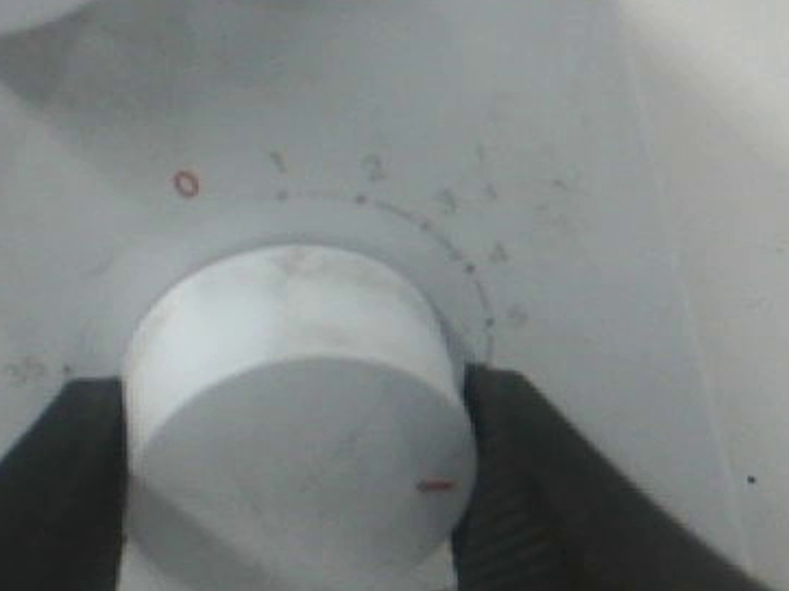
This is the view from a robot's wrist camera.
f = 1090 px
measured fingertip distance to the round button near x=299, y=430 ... 0.015 metres
